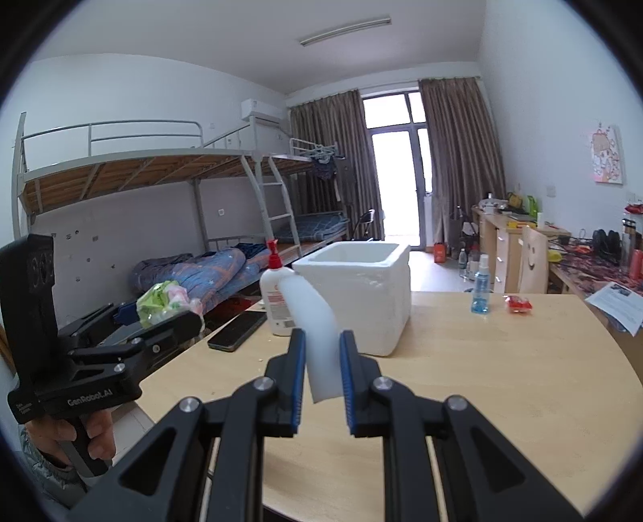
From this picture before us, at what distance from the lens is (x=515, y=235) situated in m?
1.251

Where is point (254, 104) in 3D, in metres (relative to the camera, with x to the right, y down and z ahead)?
(-0.964, -2.408, 2.809)

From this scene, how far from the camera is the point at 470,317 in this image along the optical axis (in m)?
0.449

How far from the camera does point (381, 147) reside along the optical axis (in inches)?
136.14

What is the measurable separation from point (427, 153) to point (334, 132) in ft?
4.924

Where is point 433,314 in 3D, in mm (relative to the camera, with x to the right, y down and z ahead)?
(242, 88, 491)

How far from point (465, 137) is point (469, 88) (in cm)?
85.7

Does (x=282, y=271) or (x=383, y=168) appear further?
(x=383, y=168)

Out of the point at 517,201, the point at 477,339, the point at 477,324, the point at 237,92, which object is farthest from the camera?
the point at 237,92

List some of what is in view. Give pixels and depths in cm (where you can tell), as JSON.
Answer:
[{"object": "bent white foam strip", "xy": [316, 333], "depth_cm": 12.1}, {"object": "open white foam box", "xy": [362, 293], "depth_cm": 36.5}, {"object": "red packet", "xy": [519, 303], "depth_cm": 40.6}, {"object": "blue spray bottle", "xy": [480, 287], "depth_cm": 44.2}, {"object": "white pump bottle", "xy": [275, 299]}, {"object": "black phone", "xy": [237, 331], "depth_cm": 50.9}]

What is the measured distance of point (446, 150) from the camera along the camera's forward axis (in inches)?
113.06

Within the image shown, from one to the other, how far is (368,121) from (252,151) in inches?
97.62

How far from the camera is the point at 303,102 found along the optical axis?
3557 millimetres

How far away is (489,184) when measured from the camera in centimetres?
272.4

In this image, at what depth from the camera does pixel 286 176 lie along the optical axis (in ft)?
12.695

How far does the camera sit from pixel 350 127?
11.116 ft

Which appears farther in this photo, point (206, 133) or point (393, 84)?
point (393, 84)

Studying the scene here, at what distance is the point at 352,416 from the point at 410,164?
395.6cm
